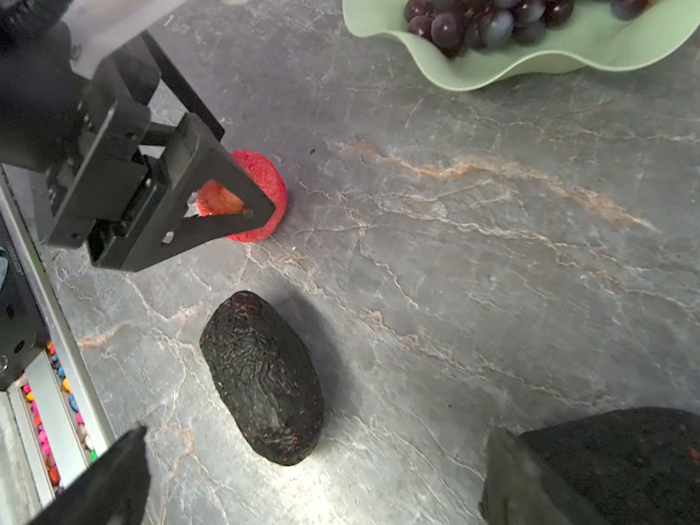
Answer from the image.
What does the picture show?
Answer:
A black robot gripper reaches over a grey marbled surface by a round red object, with dark avocados and a green dish of grapes nearby.
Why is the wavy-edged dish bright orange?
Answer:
The wavy-edged dish is actually pale green, not orange.
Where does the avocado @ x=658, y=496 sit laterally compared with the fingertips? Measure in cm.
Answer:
11.2 cm right
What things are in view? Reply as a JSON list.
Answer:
["black robot gripper", "round red object", "dark avocados", "green wavy-edged dish", "dark grapes", "grey marbled surface", "small colourful beads"]
